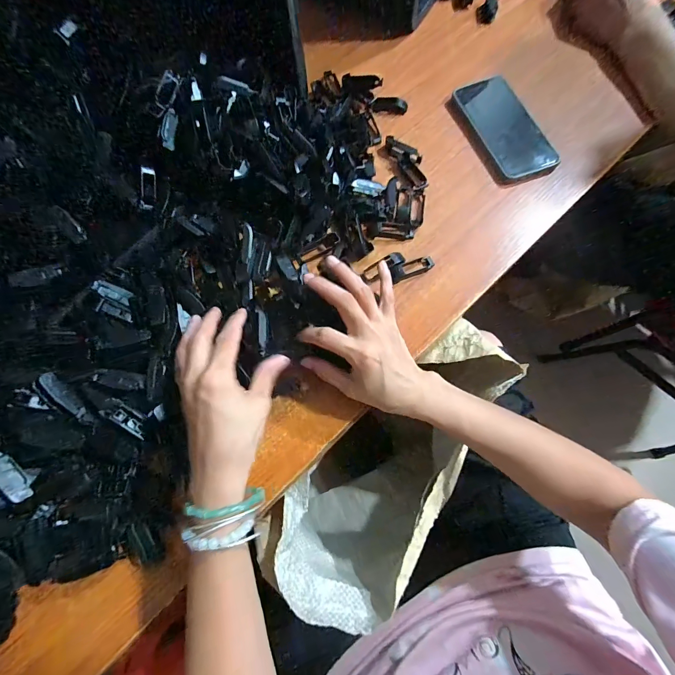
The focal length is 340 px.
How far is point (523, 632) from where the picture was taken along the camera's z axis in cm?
32.5

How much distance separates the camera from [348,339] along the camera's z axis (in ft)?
0.985

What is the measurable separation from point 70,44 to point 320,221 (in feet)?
1.091

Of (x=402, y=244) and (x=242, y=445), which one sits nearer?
(x=242, y=445)

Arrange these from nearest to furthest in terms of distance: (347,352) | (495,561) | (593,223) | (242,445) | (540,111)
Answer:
(242,445) < (347,352) < (495,561) < (540,111) < (593,223)

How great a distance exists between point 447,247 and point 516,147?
170mm

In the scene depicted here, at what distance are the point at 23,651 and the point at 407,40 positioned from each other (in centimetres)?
84.0

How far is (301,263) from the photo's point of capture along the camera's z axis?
0.394 metres

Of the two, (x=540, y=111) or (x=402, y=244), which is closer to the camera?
(x=402, y=244)

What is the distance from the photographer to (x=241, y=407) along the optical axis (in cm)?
26.7

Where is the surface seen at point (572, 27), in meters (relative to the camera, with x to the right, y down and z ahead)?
(0.354, -0.468, 0.519)

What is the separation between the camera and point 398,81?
0.498 m

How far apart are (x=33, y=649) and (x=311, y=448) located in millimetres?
286

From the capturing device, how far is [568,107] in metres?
0.478

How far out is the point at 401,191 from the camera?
0.433 m

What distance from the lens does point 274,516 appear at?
1.256 ft

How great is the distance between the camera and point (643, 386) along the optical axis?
2.542 ft

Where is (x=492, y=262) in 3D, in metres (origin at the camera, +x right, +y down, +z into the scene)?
(0.178, -0.086, 0.394)

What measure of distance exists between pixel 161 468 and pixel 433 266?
1.151 ft

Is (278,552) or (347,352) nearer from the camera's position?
(347,352)

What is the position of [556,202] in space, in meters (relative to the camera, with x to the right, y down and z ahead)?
(0.267, -0.165, 0.419)

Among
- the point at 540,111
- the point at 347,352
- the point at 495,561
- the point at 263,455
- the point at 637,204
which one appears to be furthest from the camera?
the point at 637,204

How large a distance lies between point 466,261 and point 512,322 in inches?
28.29
